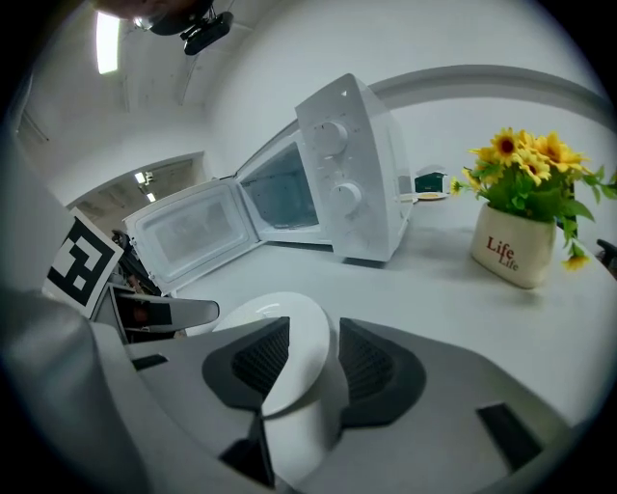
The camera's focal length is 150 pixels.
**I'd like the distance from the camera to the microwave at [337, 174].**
0.175 m

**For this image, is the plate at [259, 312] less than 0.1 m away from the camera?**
no

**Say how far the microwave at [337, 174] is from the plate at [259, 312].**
0.212 m

